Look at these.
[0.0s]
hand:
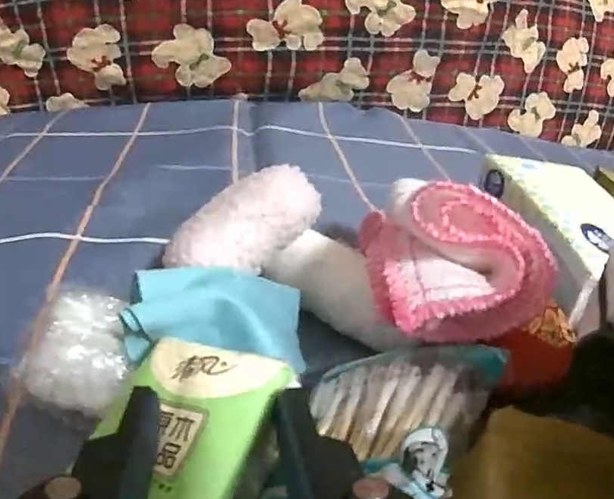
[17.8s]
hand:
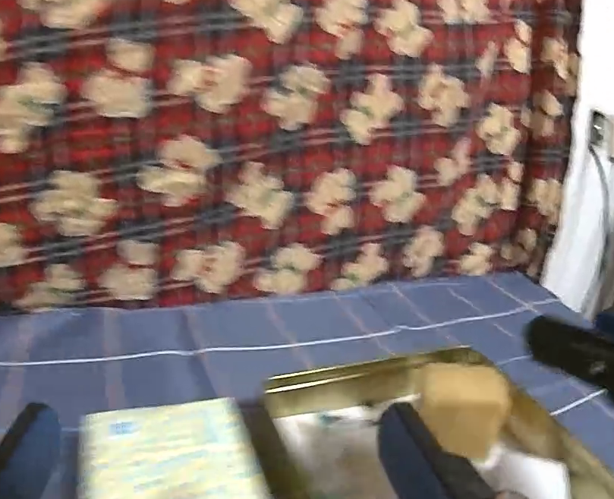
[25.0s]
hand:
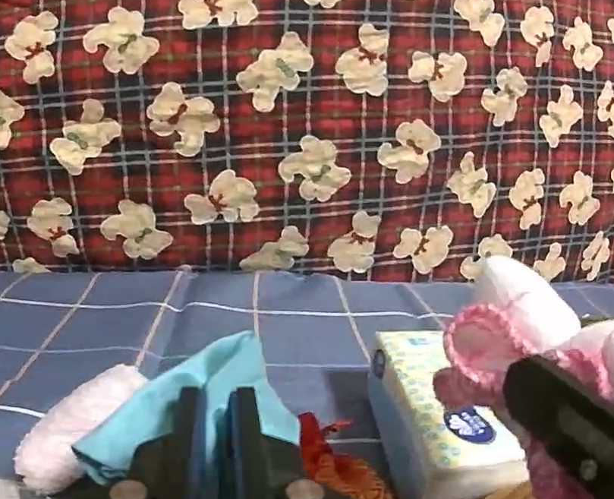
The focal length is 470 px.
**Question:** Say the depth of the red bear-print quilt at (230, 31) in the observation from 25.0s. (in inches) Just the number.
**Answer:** 16.4

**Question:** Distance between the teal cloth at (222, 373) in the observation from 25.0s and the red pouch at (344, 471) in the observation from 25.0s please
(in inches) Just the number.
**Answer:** 4.2

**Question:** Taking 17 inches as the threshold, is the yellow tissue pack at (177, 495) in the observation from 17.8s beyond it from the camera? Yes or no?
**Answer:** No

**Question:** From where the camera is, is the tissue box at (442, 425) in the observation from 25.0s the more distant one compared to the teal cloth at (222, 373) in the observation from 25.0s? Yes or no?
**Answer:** Yes

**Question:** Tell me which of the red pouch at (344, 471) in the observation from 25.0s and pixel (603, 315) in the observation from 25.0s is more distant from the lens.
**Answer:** pixel (603, 315) in the observation from 25.0s

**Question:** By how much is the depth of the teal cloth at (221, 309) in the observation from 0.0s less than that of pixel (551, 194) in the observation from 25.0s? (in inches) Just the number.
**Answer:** 16.0

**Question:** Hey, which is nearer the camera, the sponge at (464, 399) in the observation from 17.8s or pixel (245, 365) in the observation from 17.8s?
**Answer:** sponge at (464, 399) in the observation from 17.8s

